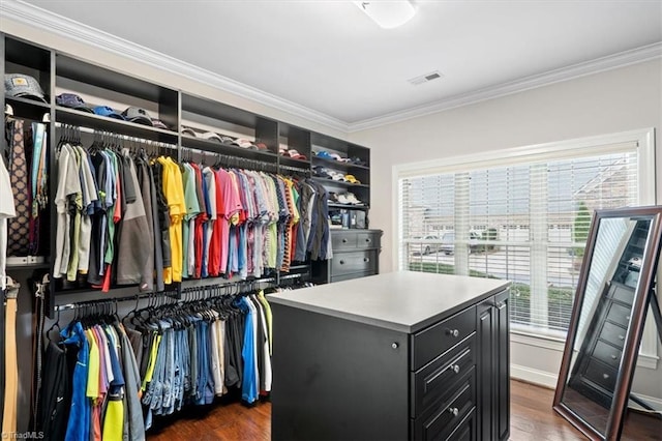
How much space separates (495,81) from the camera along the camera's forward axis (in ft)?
10.1

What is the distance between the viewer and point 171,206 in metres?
2.20

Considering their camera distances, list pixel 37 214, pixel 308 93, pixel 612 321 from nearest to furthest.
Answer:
pixel 37 214, pixel 612 321, pixel 308 93

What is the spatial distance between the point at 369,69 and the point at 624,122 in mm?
2047

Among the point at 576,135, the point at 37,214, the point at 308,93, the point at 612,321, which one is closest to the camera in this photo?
the point at 37,214

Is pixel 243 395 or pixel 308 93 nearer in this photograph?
pixel 243 395

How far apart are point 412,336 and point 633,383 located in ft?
8.66

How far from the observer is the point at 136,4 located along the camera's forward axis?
6.62 feet

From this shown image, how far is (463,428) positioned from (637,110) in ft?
8.94

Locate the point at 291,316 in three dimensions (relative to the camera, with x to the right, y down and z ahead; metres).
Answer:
(-0.18, 0.42, 1.47)

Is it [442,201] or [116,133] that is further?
[442,201]

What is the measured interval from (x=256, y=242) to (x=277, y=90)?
1.59 meters

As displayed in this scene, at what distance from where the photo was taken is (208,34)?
234 cm

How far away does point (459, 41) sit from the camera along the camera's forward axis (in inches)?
94.8

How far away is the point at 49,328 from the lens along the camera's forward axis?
6.73ft

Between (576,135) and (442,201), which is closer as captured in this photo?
(576,135)

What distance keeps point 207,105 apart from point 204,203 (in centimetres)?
91

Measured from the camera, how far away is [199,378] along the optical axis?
2.32 m

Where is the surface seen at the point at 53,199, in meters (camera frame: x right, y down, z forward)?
(-1.49, -0.11, 1.79)

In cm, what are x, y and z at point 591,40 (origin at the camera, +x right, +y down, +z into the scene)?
(187, -129, 240)

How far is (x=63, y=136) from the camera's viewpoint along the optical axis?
2.07 metres

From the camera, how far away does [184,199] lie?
2.27 metres

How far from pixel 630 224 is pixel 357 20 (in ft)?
7.65
